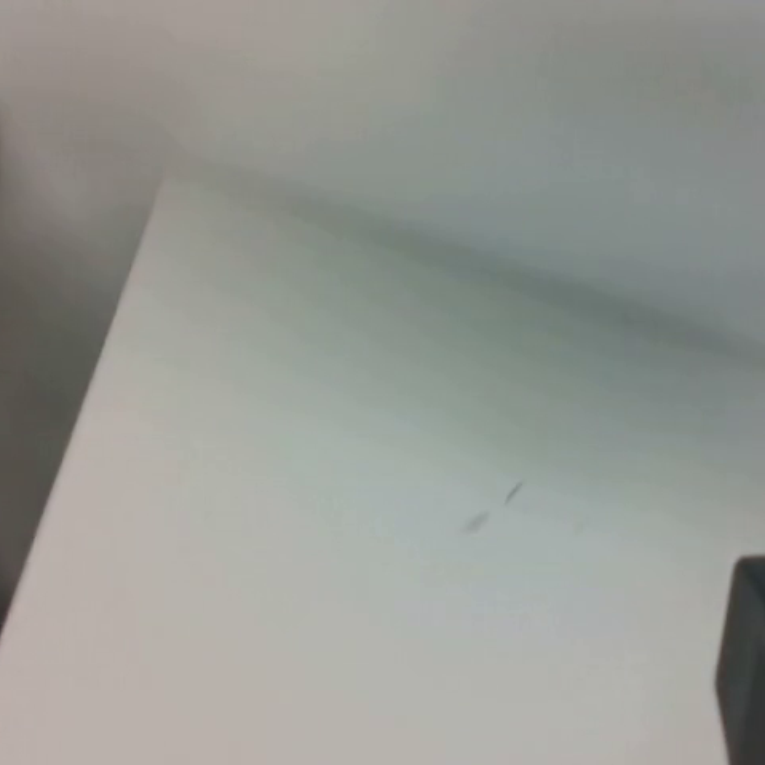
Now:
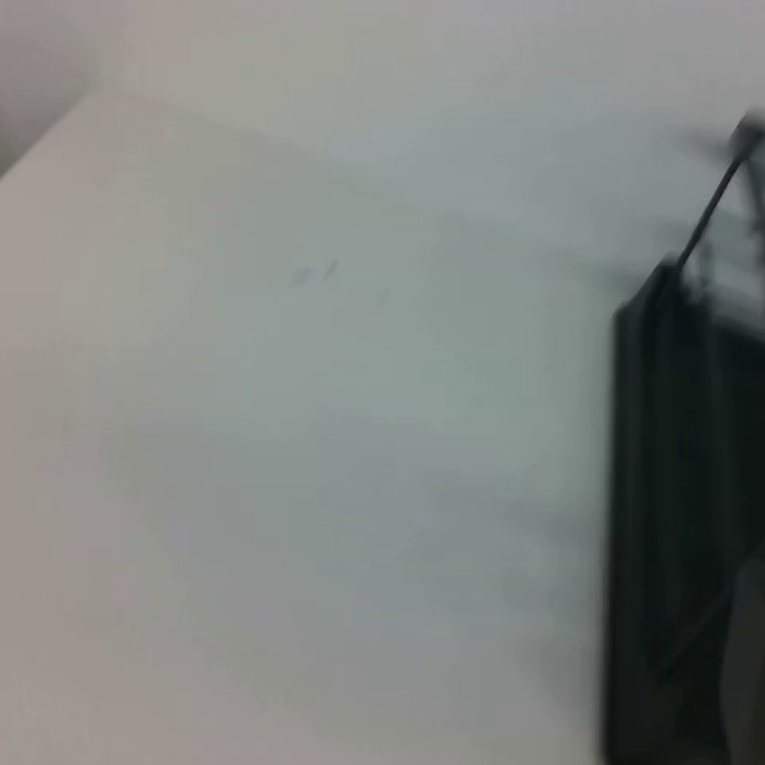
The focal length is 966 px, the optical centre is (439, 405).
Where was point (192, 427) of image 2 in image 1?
out of view
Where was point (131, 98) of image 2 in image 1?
[171, 262]
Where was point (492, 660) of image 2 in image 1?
out of view
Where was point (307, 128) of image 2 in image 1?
[392, 288]
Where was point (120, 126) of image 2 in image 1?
[161, 322]
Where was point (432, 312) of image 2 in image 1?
[551, 583]
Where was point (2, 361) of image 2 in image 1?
out of view
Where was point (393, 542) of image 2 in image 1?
out of view
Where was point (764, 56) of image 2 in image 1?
out of view
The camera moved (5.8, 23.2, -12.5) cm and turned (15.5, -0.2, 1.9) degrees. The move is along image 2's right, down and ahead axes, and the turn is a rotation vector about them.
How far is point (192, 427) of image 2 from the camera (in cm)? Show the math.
Match in image 1: out of view, so can't triangulate
Estimated depth ≈ 40.0 cm
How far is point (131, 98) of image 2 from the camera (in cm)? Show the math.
Match in image 1: (171, 262)
Lens distortion: small
With the camera's turn undone = (171, 262) rotated by (-15.5, 0.2, -1.9) degrees = (175, 534)
Disparity in y = 534 − 98 = 436 px
Pixels from centre = 534 − 405 = 129 px
Depth = (focal length × move down − pixels from centre × move ahead) ÷ disparity = (966 × 23.2 − 129 × (-12.5)) ÷ 436 = (22411.2 − (-1612.5)) ÷ 436 = 24023.7 ÷ 436 = 55.1 cm
